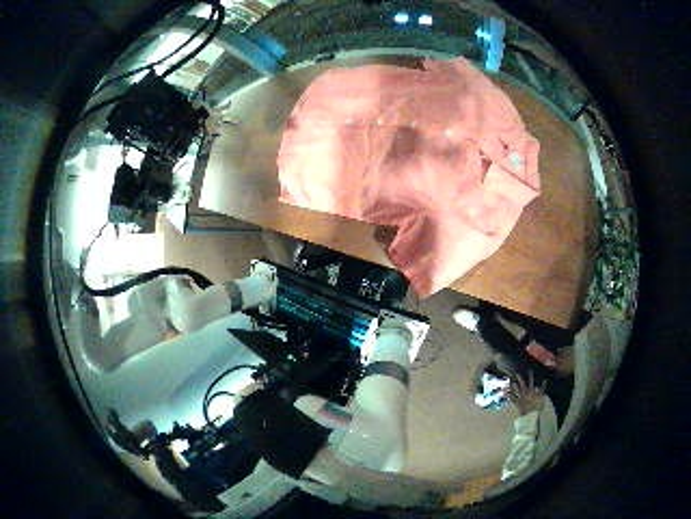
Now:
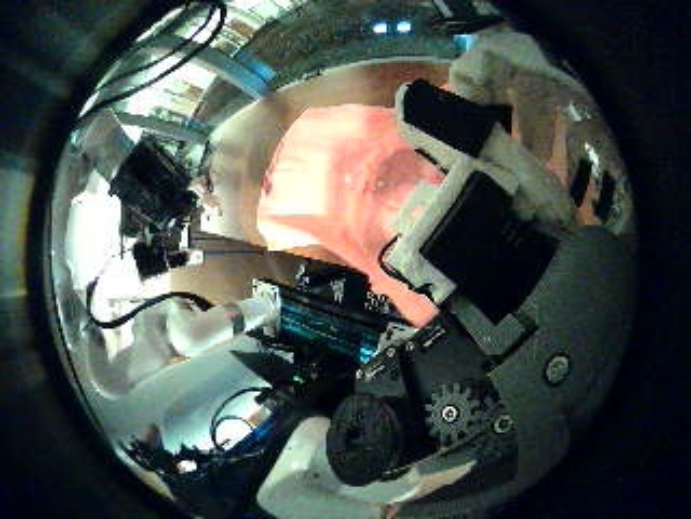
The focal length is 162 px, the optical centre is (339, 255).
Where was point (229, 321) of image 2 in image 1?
[227, 299]
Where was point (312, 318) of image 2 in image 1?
[307, 300]
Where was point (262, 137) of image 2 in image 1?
[269, 116]
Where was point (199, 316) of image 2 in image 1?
[197, 294]
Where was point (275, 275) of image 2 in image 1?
[273, 256]
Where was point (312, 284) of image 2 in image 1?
[309, 267]
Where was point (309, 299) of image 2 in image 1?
[306, 281]
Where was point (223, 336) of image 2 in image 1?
[220, 313]
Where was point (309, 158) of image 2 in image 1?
[317, 142]
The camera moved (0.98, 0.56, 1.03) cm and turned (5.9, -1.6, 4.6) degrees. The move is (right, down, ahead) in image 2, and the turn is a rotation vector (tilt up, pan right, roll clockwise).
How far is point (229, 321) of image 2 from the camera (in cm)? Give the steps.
In image 1: (227, 299)
Lens distortion: too large to triangulate
Depth ≈ 36.1 cm
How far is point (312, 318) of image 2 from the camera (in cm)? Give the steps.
In image 1: (307, 300)
Lens distortion: small
Without the rotation = (307, 300) rotated by (-5.9, 1.6, -4.6) degrees = (315, 321)
Shift in x = 315 - 312 = 3 px, too small to triangulate
Depth ≈ 45.2 cm
